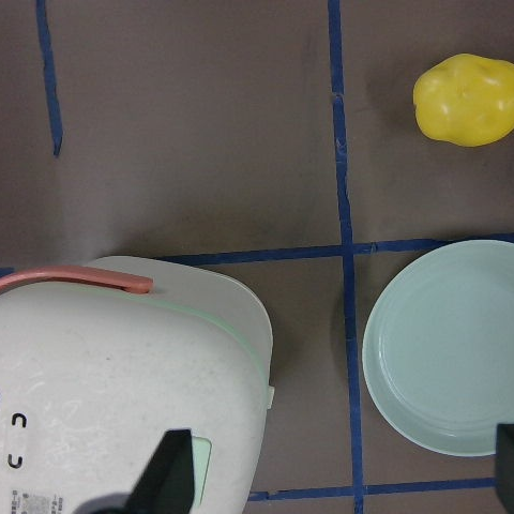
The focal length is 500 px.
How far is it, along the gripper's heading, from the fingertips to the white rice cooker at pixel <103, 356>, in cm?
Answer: Close to 10.9 cm.
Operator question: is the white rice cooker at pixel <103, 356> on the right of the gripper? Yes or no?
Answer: no
